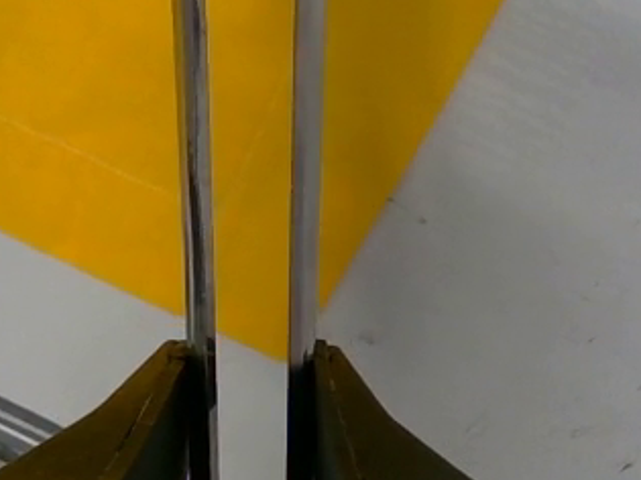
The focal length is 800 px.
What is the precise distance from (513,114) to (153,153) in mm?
110

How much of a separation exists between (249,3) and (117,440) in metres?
0.159

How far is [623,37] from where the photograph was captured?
0.212m

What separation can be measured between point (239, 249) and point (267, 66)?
63 mm

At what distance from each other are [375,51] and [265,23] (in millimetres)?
32

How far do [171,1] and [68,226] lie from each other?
0.292 feet

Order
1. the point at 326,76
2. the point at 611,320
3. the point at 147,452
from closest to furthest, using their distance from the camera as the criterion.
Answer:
the point at 147,452 → the point at 326,76 → the point at 611,320

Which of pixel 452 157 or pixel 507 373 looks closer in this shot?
pixel 452 157

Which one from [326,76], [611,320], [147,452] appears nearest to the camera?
[147,452]

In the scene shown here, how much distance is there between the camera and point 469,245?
0.248 metres

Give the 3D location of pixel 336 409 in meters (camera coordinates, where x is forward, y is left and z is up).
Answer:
(0.106, -0.002, -0.023)

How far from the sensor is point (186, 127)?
0.246 metres

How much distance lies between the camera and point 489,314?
25.8 centimetres

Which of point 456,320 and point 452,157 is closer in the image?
point 452,157

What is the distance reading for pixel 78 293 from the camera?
0.284m

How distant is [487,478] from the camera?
29.0 centimetres

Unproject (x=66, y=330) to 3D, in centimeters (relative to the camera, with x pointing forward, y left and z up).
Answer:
(29.4, 9.6, -3.4)

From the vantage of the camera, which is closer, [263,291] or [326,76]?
[326,76]

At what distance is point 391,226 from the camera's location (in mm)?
250

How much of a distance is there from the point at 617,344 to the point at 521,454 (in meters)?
0.056

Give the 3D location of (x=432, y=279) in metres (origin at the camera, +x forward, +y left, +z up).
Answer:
(0.256, -0.035, -0.013)

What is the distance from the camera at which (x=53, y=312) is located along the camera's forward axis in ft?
0.955

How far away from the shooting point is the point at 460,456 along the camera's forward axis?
0.944ft
